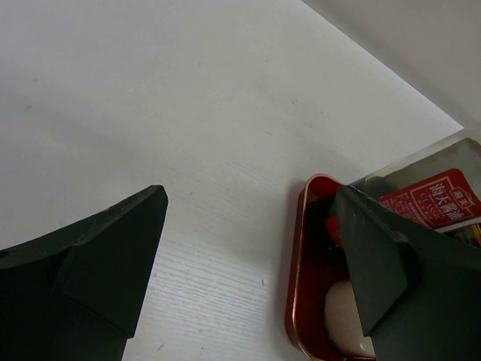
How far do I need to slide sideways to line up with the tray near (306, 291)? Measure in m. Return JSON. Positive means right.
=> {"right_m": 0.04}
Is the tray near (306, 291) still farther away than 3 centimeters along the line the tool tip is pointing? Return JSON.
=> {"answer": false}
